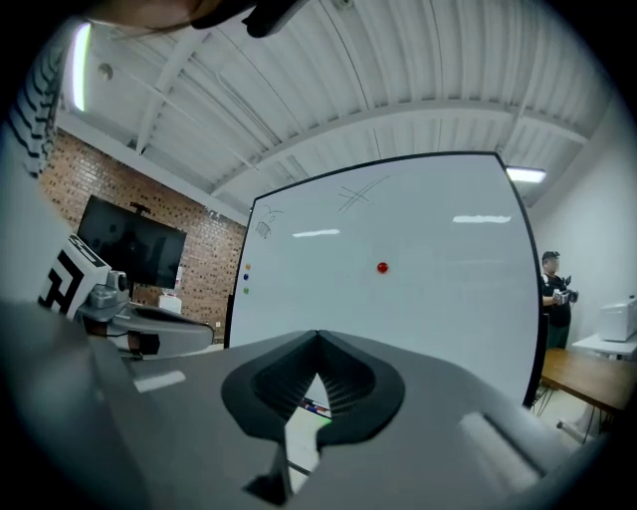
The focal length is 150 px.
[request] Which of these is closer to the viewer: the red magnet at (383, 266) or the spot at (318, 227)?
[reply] The nearer one is the red magnet at (383, 266).
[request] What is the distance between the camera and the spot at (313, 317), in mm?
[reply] 480mm from the camera.
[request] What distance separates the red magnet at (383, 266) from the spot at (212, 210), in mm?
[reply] Around 3159mm.
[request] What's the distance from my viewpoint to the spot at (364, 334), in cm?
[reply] Somewhere near 39.1cm.
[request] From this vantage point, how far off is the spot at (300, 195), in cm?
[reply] 68.3cm or so.
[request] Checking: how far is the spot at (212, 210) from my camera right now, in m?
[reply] It's 2.468m away.
